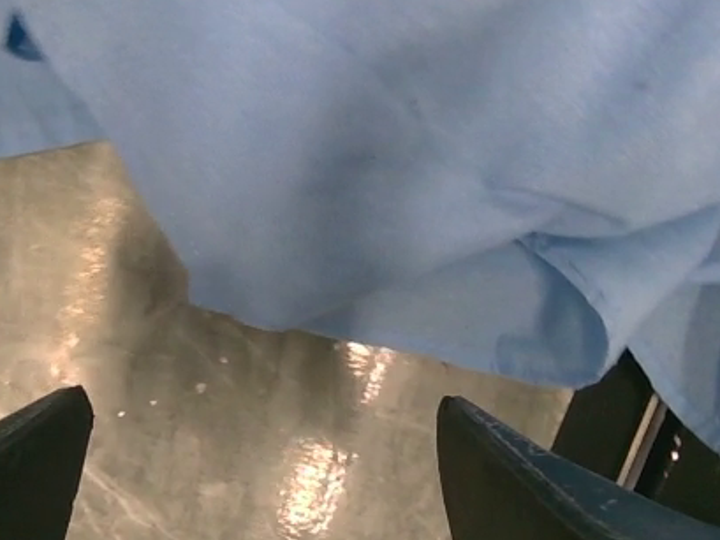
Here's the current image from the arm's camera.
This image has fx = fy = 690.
farther from lens, the spot at <659, 11> or the spot at <530, 331>: The spot at <530, 331>.
the spot at <398, 189> depth estimate: 18 centimeters.
the spot at <576, 120> camera range: 17 centimeters.
